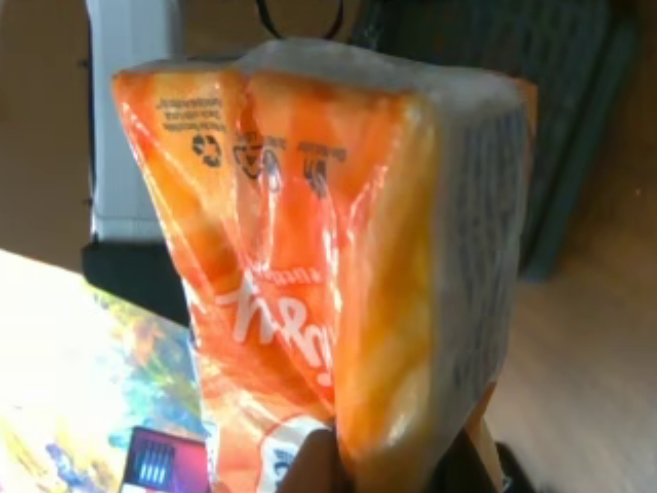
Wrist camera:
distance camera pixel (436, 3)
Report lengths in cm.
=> 68.2
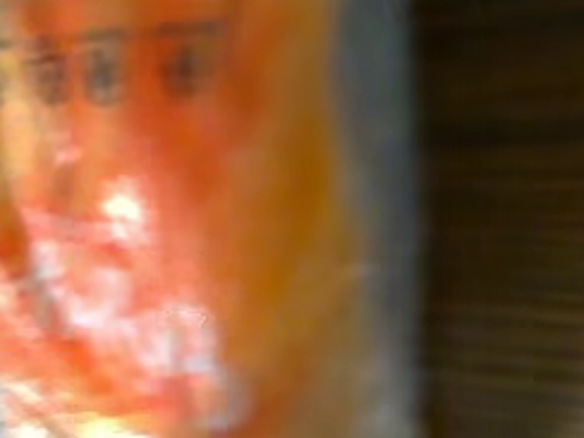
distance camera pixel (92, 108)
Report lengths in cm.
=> 7.4
